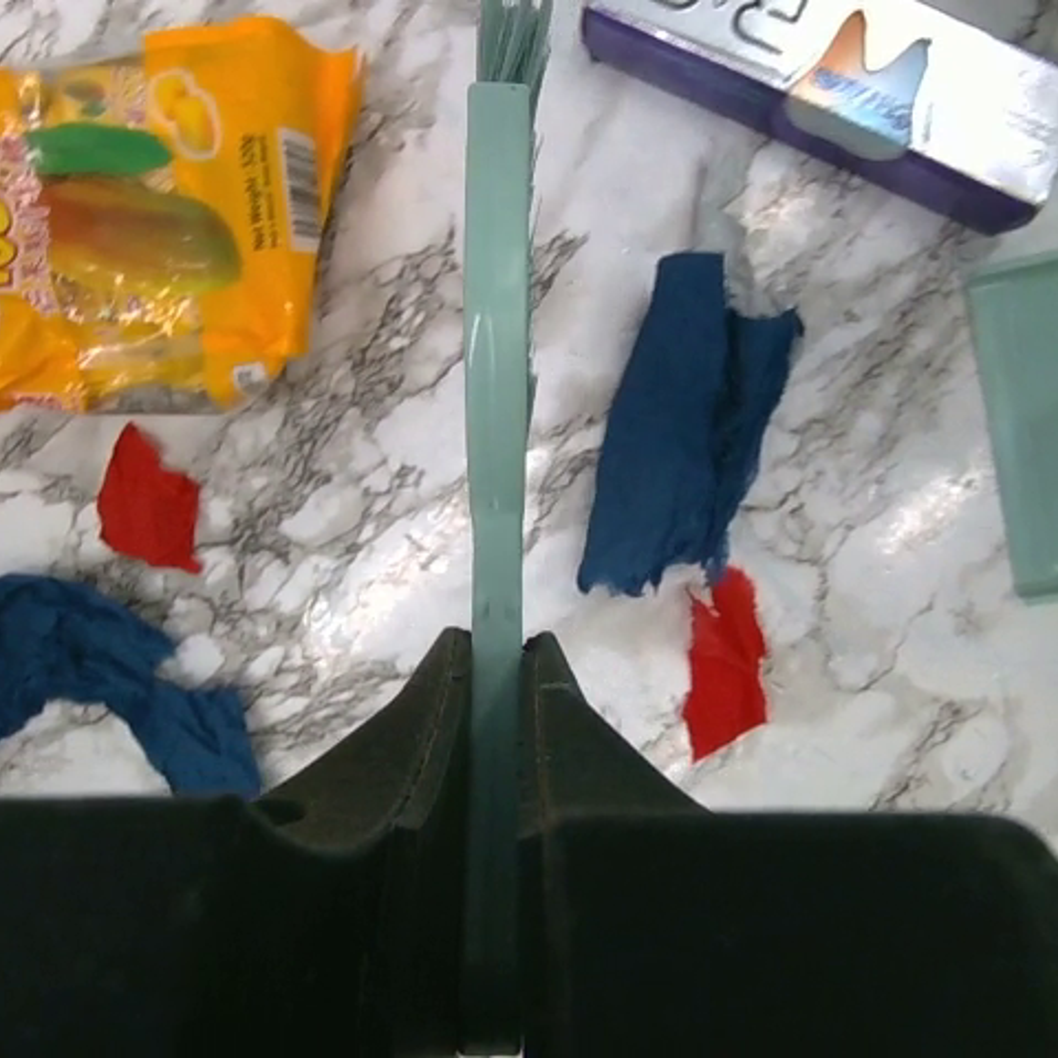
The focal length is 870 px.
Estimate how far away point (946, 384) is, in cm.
36.6
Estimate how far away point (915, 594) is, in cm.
37.6
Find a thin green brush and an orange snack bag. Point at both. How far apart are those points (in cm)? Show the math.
Thin green brush: pixel (501, 633), depth ≈ 13.1 cm
Orange snack bag: pixel (95, 230), depth ≈ 32.0 cm
Offset across the image ≈ 20.6 cm
Depth offset = 32.0 − 13.1 = 18.9 cm
Total distance = √(offset across the image² + depth offset²) = √(20.6² + 18.9²) = 28.0 cm
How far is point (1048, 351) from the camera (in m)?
0.36
